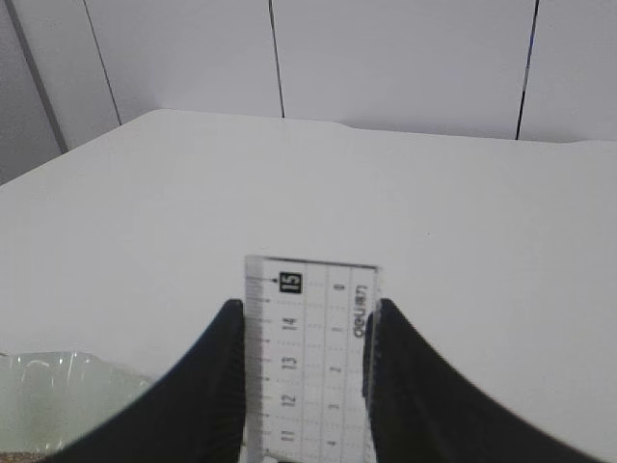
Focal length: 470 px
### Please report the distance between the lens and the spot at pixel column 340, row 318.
10.5 centimeters.

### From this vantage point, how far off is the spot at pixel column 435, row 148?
71.2 centimeters.

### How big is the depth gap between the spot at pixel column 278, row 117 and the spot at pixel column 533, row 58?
22.0 centimeters.

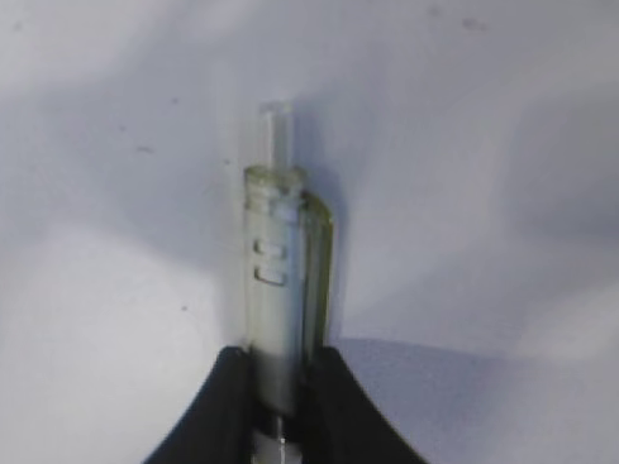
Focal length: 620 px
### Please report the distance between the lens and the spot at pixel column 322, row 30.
10.4 centimeters.

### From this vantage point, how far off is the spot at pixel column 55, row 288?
11.9 centimeters.

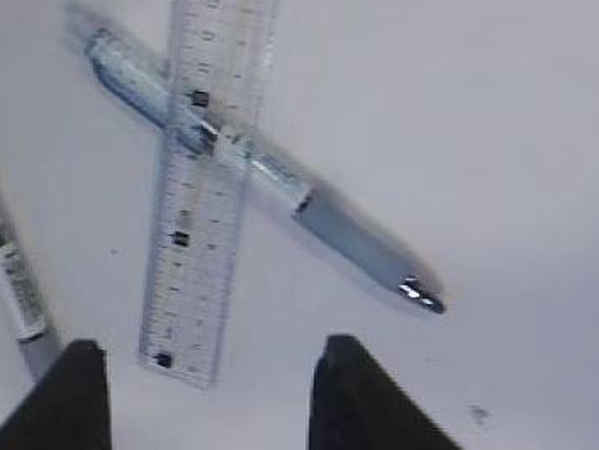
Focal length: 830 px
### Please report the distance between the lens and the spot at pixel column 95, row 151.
27.5 centimeters.

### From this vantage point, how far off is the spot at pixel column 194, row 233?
27.5 centimeters.

